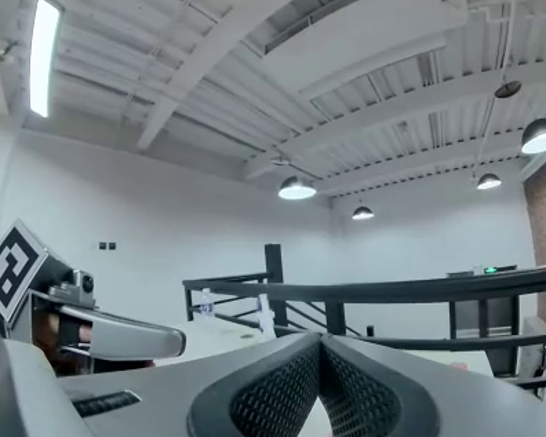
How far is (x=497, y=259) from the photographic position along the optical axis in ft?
10.046

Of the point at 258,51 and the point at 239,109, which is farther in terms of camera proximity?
the point at 239,109

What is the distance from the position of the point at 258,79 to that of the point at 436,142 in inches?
131.78

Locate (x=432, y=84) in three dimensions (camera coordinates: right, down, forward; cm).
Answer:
(184.7, -170.5, 181.9)

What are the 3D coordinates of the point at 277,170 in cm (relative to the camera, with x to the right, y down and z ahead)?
(8.7, -104.5, 450.3)

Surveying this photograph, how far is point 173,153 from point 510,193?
23.244ft

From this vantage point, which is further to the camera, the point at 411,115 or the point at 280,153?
the point at 280,153

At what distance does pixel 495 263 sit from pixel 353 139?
4.536m

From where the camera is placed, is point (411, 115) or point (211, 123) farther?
point (211, 123)

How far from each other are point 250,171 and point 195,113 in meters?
1.527

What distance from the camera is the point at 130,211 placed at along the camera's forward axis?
2695 mm

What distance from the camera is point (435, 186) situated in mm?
4298

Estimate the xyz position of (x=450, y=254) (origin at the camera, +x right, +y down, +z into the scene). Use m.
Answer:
(4.303, 0.890, 3.894)

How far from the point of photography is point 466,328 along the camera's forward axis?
147.87 inches

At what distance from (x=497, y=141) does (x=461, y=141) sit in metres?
0.746

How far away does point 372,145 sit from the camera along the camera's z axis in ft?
11.083

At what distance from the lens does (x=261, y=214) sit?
166.60 inches

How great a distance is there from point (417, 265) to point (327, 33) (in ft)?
17.442

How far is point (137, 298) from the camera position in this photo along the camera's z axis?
254.1cm

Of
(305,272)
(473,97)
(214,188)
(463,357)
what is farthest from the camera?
(305,272)

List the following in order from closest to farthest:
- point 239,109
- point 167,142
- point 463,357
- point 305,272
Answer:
point 463,357
point 239,109
point 167,142
point 305,272

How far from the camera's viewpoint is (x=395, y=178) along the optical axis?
4.833m

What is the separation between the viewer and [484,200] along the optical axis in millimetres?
3381
